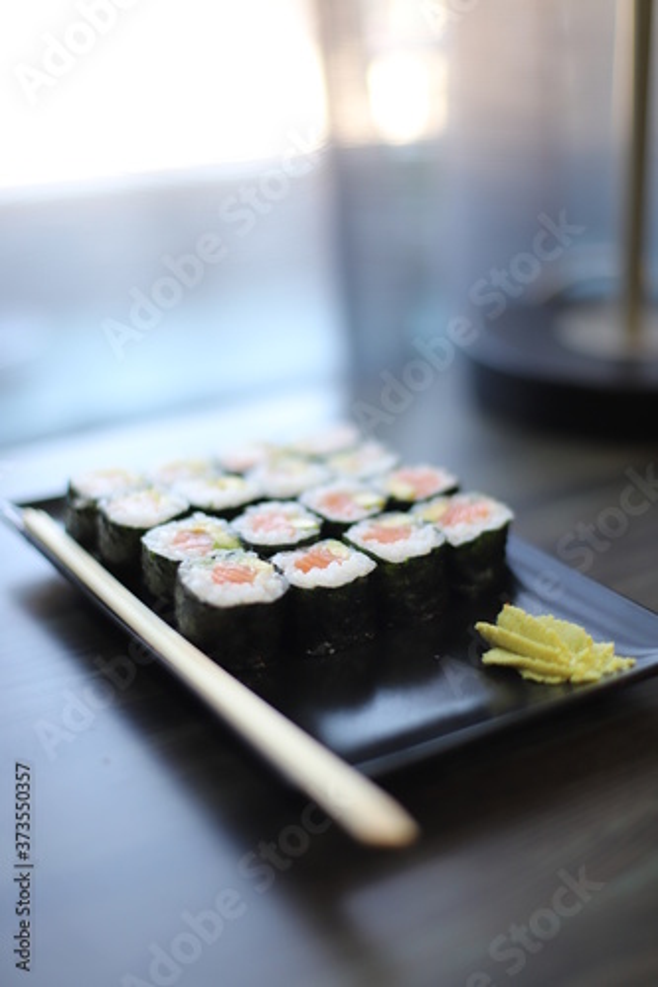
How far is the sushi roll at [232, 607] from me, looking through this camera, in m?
Roughly 0.427 m.
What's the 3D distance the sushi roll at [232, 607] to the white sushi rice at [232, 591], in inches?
0.3 in or so.
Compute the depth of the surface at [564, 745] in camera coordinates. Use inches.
I'd say 16.1 in.
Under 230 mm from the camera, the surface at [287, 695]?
Nope.
